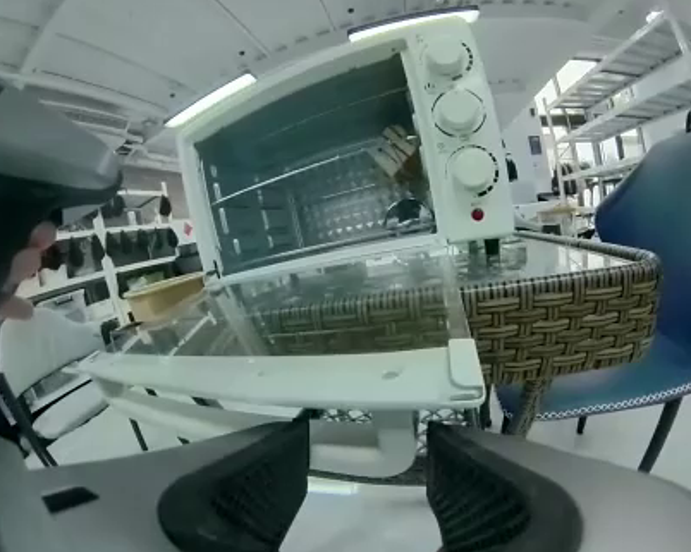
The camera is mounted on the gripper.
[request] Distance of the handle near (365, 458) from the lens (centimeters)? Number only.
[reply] 8.2
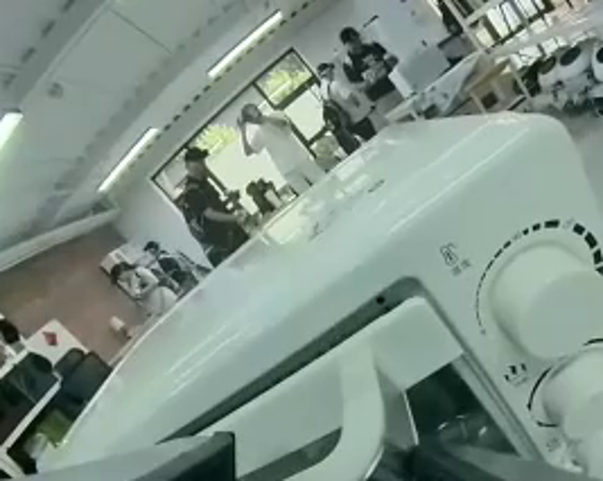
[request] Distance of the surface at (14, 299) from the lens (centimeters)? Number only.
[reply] 329.8
